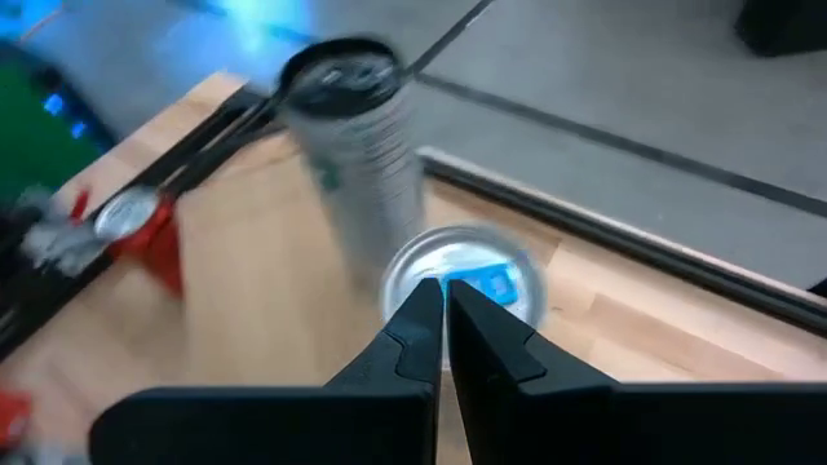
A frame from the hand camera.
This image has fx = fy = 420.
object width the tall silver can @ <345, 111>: 2 in
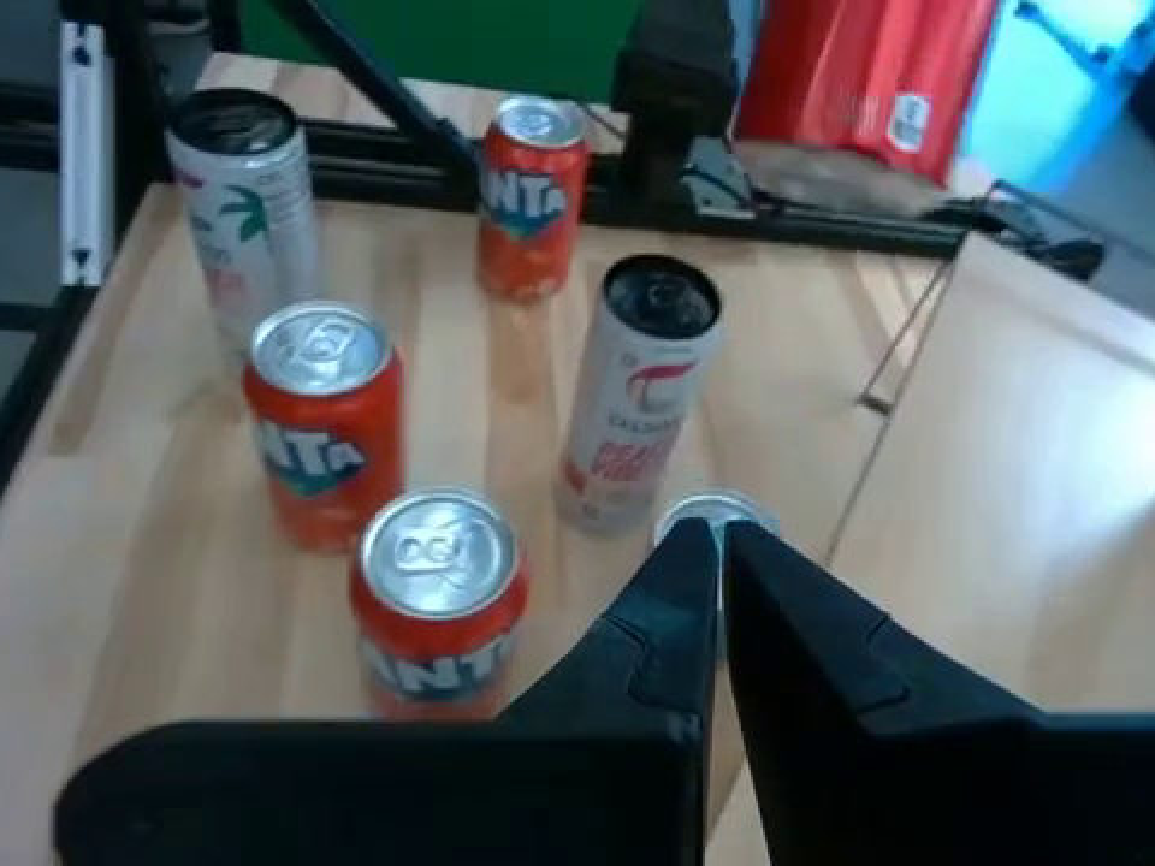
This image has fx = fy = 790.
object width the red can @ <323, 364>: 2 in
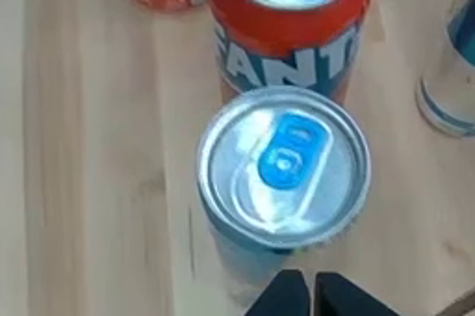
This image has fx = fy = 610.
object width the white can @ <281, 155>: 2 in
